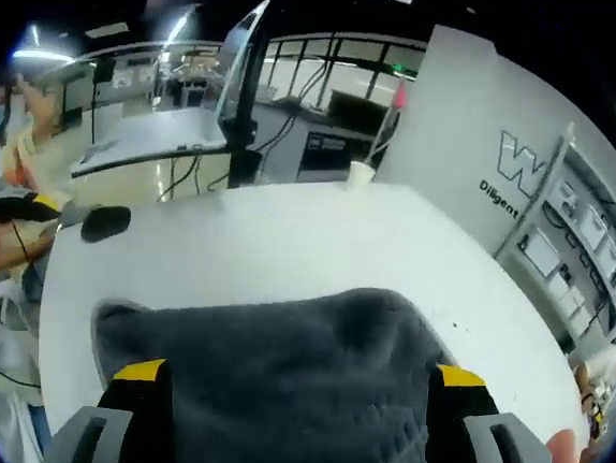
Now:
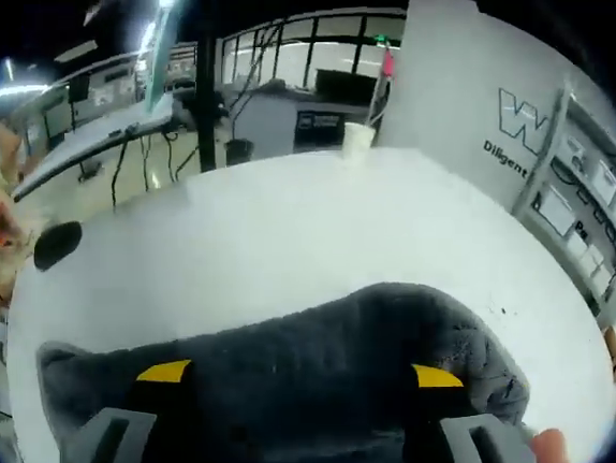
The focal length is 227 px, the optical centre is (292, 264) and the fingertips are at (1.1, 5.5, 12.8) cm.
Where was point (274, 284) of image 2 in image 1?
[284, 280]
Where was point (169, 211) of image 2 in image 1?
[206, 214]
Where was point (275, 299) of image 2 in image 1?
[283, 290]
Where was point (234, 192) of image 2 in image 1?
[260, 207]
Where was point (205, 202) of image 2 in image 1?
[236, 212]
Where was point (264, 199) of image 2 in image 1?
[283, 218]
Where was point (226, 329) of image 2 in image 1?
[250, 304]
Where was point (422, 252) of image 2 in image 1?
[396, 273]
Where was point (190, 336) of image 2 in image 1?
[225, 305]
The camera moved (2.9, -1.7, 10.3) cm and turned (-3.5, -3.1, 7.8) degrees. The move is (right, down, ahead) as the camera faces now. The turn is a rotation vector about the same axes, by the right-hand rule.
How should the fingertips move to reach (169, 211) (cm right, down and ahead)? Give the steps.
Same point in image 1: (206, 214)
Lens distortion: too large to triangulate
Depth by eye ~ 27.2 cm
Right of the camera ~ -17.0 cm
Down from the camera ~ -7.3 cm
Offset = (right, down, depth) - fingertips = (-17.0, -7.3, 27.2) - (1.1, 5.5, 12.8) = (-18.1, -12.8, 14.4) cm
Would the fingertips close on that exact spot? no
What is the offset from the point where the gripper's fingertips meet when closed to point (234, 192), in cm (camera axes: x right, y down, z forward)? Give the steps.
Same point in image 1: (260, 207)
Lens distortion: too large to triangulate
Depth by eye ~ 31.7 cm
Right of the camera ~ -8.7 cm
Down from the camera ~ -10.6 cm
Offset = (right, down, depth) - fingertips = (-8.7, -10.6, 31.7) - (1.1, 5.5, 12.8) = (-9.8, -16.1, 18.9) cm
Would the fingertips close on that exact spot? no
